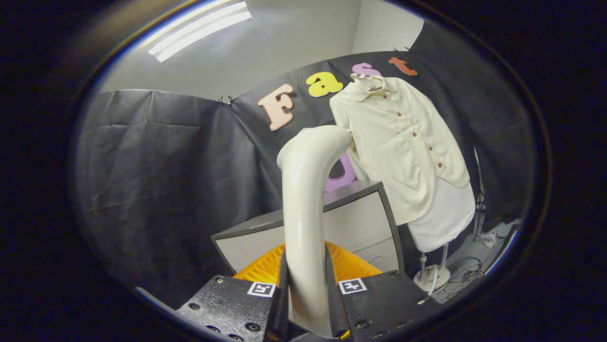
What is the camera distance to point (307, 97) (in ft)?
2.80

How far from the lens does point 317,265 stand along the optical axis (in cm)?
10.1

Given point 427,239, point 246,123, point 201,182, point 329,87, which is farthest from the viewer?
point 246,123

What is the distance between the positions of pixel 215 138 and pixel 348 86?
730 millimetres

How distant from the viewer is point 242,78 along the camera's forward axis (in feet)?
4.47

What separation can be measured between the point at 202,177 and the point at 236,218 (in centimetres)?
25.9

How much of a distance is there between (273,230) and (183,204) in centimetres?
40.2

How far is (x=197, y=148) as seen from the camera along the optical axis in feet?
1.98

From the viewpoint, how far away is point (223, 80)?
136.9cm

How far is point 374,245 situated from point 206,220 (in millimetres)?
599

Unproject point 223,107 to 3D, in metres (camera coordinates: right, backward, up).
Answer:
(-0.606, -0.895, 0.580)

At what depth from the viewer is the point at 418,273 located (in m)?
0.39

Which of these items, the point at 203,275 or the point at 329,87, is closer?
the point at 203,275

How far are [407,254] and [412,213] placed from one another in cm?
22.3

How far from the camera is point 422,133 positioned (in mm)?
409

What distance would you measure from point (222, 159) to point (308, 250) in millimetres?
757

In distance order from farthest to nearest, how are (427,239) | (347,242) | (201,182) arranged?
(201,182) > (427,239) > (347,242)

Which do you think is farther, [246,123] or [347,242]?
[246,123]

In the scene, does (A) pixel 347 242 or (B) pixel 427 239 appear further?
(B) pixel 427 239

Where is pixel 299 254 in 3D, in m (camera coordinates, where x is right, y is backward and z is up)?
(-0.006, -0.105, -0.068)

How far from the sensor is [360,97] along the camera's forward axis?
0.47 m

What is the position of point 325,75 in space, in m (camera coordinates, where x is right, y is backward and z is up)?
(0.121, -0.828, 0.787)

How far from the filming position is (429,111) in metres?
0.41
